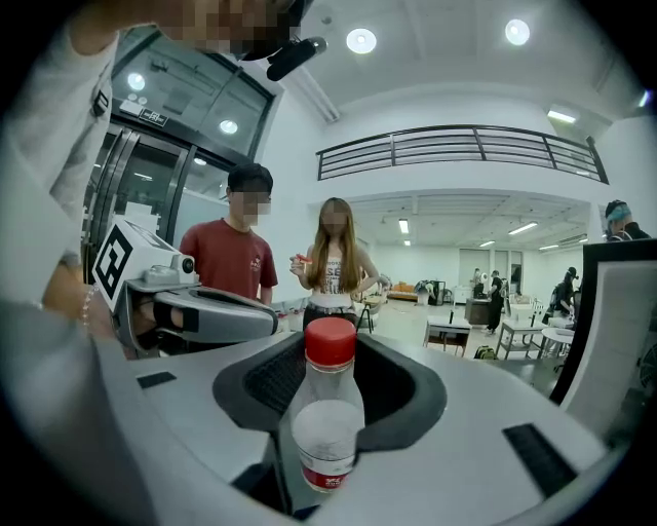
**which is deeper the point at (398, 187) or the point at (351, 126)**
The point at (351, 126)

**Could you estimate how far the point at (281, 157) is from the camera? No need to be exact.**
About 2.3 metres

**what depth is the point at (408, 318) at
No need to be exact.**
About 3.6 metres

